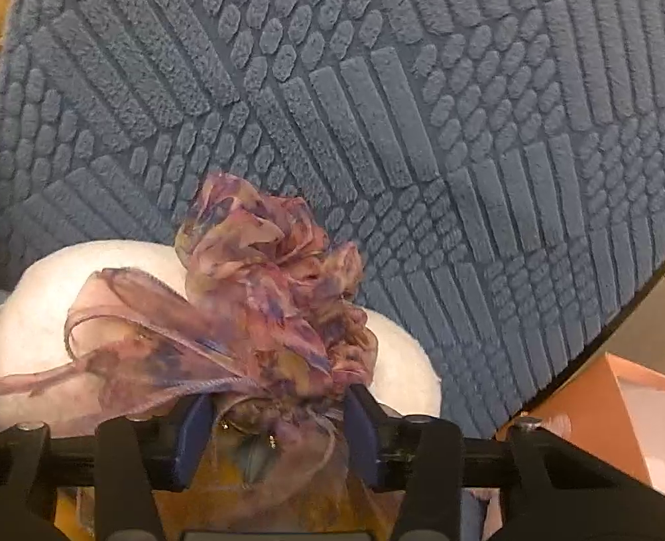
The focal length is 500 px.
**Is the floral scarf located at [254, 301] less than 99 millimetres out from the lens?**
no

**What's the depth of the white plush located at [48, 314] in this frame? Roughly is fine.**
167 millimetres

**Relative to the camera, is the spot at pixel [379, 26] nearer than the spot at pixel [203, 309]?**
no

**I want to know how far the spot at pixel [18, 307] is from the floral scarf located at [254, 301]. Roughly is fine.**
103 millimetres

**Next, the distance between the white plush located at [48, 314] and the spot at pixel [339, 21]. Roughly is fine.**
160 millimetres

